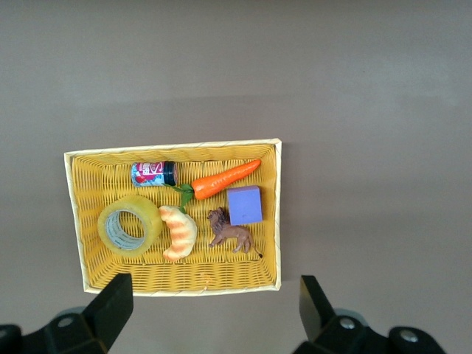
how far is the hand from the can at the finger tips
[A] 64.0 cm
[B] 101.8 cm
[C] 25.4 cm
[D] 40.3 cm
[D] 40.3 cm
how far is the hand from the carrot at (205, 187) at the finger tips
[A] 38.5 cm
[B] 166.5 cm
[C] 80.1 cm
[A] 38.5 cm
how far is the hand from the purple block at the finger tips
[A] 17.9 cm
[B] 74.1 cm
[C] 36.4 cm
[C] 36.4 cm
